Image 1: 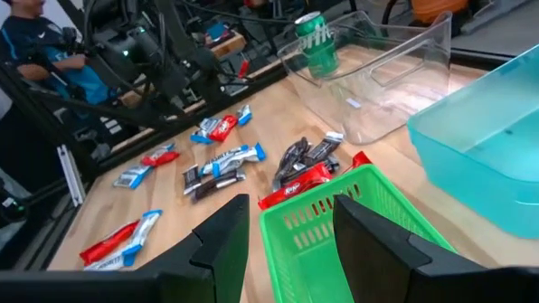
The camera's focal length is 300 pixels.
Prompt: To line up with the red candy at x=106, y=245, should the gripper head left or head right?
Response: left

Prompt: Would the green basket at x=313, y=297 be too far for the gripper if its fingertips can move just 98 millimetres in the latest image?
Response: yep

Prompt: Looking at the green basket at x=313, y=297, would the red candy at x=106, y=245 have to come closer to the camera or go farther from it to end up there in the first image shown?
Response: closer

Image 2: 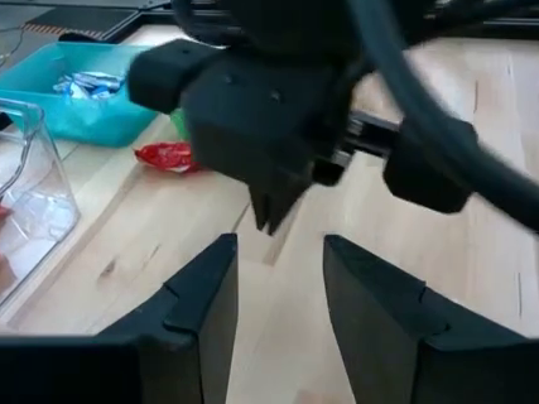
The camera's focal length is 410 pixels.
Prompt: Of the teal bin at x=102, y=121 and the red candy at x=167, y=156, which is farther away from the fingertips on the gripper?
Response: teal bin

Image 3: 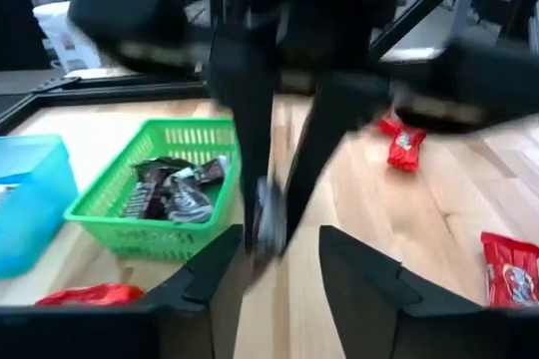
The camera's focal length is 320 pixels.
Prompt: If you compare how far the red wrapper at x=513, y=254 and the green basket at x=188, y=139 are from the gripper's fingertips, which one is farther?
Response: green basket

